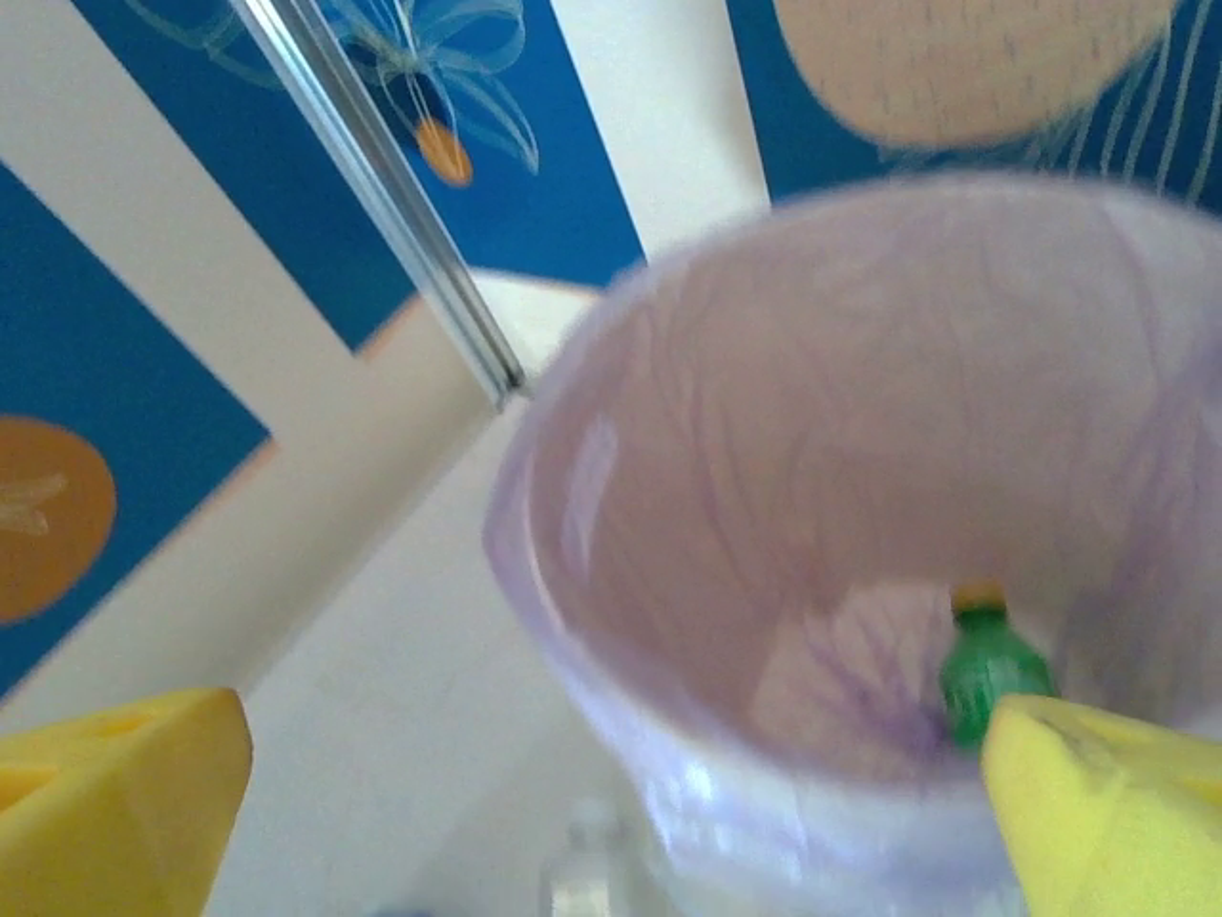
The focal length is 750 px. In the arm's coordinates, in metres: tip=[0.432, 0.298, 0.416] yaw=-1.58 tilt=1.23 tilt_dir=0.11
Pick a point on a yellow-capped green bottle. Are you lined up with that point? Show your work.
Yellow-capped green bottle: at (990, 663)
Where the gripper would land, going straight down: below the picture
Gap right in the picture ≈ 0.105 m
Gap up in the picture ≈ 0.163 m
Picture right, in the arm's axes = (cos(yaw), sin(yaw)) = (cos(-1.58), sin(-1.58)) = (-0.009, -1.000)
Picture up, in the arm's axes = (-sin(yaw), cos(yaw)) = (1.000, -0.009)
Move = gap right * picture right + gap up * picture up = 0.105 * (-0.009, -1.000) + 0.163 * (1.000, -0.009) = (0.162, -0.106) m
New position = tip + move = (0.432, 0.298) + (0.162, -0.106) = (0.594, 0.192) m
Length of the move = sqrt(0.162^2 + (-0.106)^2) = 0.194 m
Lined up (within 0.02 m)? 0.194 >= 0.02, so no
